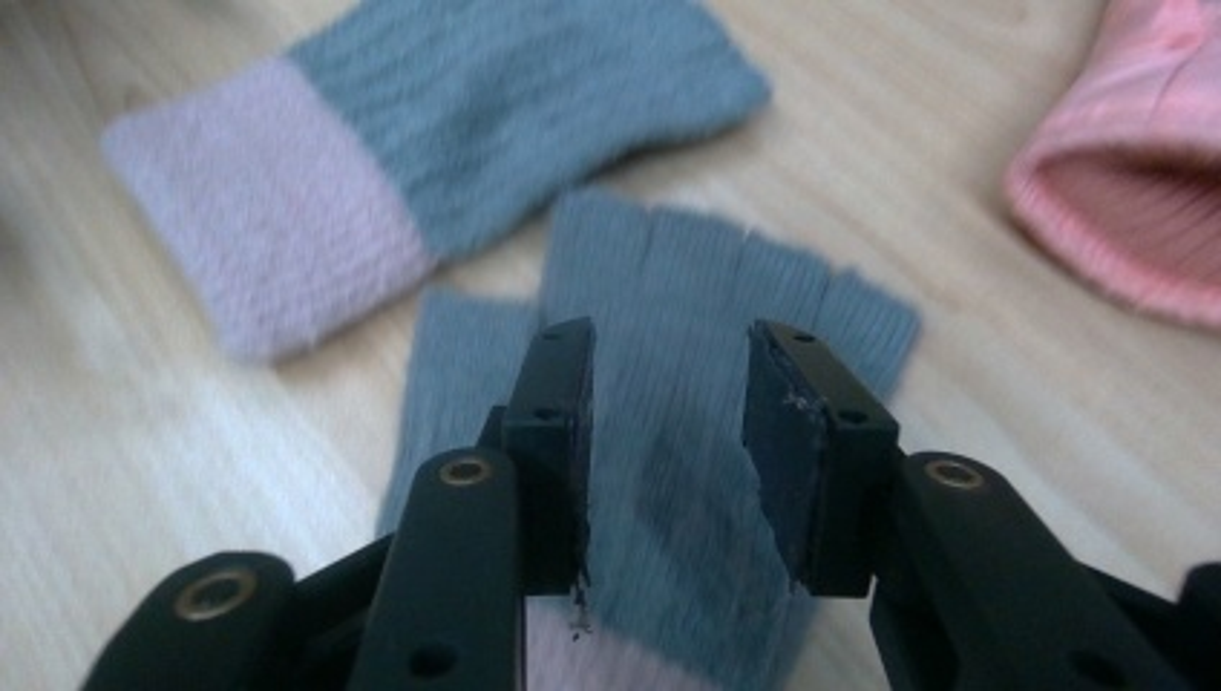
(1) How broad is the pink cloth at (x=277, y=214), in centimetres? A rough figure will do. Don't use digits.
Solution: five centimetres
